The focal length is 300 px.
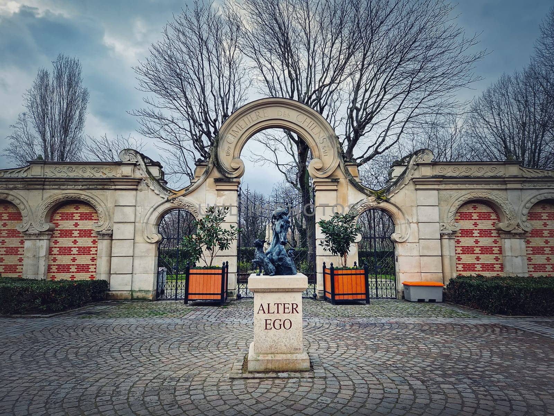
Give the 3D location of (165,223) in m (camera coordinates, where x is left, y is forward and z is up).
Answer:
(4.71, 12.62, -0.65)

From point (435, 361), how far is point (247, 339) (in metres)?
3.22

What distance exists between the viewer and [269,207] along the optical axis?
12.1m

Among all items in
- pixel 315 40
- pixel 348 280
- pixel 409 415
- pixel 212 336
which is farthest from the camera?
pixel 315 40

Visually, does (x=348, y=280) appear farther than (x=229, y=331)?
Yes

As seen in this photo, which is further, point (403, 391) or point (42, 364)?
point (42, 364)

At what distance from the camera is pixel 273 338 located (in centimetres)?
427

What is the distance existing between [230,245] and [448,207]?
796cm

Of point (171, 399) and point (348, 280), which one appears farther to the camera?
point (348, 280)

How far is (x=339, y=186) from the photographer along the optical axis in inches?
434

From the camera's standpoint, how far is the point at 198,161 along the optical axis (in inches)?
443

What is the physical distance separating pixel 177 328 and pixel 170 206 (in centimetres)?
516

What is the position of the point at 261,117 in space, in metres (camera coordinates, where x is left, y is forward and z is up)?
(0.56, 11.08, 3.35)

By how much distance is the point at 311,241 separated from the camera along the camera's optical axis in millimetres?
14922

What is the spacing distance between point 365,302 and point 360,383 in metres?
6.42

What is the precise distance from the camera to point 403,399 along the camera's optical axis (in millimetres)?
3434

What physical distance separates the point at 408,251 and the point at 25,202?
1357 cm

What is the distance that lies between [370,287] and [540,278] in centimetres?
644

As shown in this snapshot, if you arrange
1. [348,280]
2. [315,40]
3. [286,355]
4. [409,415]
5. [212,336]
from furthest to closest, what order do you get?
1. [315,40]
2. [348,280]
3. [212,336]
4. [286,355]
5. [409,415]

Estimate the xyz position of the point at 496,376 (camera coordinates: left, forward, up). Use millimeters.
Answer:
(-2978, 4047, -2279)

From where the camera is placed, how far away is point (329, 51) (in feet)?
52.0

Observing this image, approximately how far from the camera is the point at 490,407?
3.26 m

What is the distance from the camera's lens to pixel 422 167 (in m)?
10.9
